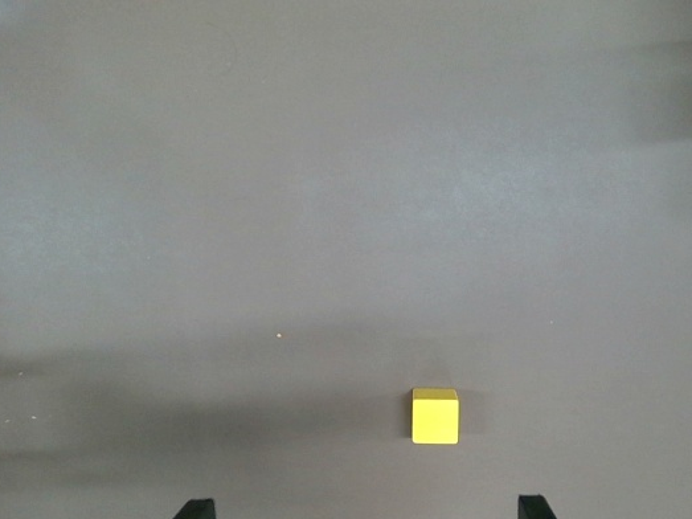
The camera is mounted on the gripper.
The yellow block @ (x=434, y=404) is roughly 1.9 in across.
